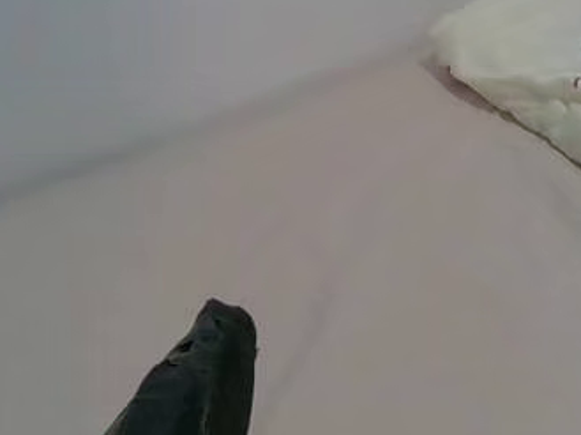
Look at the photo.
I'd like the distance from the camera to pixel (324, 22).
Options: 33 inches | 61 inches
Answer:
33 inches
Can you see whether pixel (426, 149) or pixel (461, 297) is farther from the camera?
Options: pixel (426, 149) | pixel (461, 297)
Answer:
pixel (426, 149)
Compute the depth of pixel (421, 98) in camera coordinates.
Options: 32 inches | 12 inches | 19 inches | 53 inches
Answer:
32 inches
Tell me which of pixel (460, 303) and pixel (233, 179) sits nearer to the lens.
Options: pixel (460, 303) | pixel (233, 179)
Answer:
pixel (460, 303)
Depth estimate for pixel (228, 326), please.
Options: 4 inches | 8 inches
Answer:
4 inches
